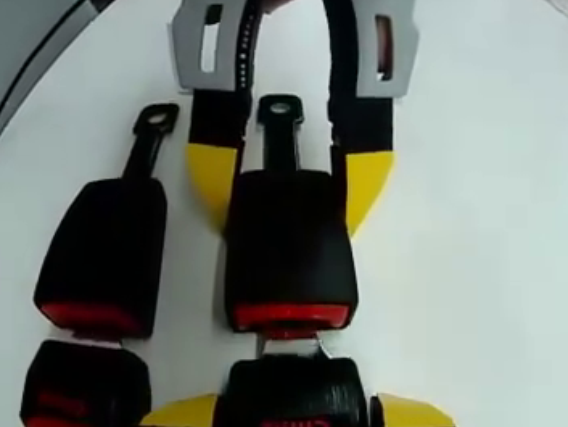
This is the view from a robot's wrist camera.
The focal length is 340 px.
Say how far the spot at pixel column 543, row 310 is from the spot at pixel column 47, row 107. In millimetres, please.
396mm

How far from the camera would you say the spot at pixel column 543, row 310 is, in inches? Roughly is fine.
6in

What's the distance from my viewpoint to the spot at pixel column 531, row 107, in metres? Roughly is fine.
0.26m

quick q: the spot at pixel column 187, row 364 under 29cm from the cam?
yes

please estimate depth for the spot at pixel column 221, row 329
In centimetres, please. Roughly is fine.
14cm

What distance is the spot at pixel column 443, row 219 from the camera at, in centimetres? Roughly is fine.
18cm

